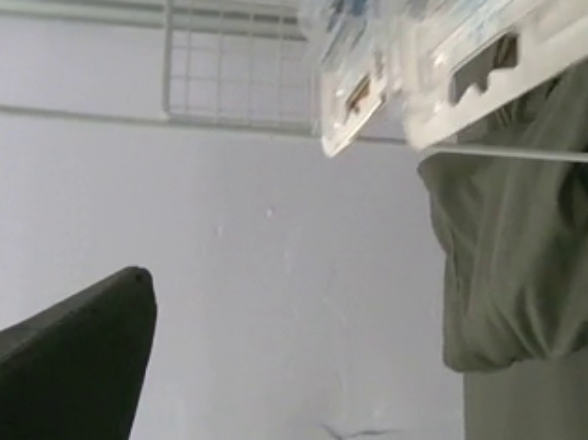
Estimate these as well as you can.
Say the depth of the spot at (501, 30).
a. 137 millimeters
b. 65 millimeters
a
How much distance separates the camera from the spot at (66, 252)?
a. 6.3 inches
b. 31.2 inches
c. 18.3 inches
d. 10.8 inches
b
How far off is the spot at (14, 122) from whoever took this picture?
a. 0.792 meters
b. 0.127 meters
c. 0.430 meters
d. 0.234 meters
a
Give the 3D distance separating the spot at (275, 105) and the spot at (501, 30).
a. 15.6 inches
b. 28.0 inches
b
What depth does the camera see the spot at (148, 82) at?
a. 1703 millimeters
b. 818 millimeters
b
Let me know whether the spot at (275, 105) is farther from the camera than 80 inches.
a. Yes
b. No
b
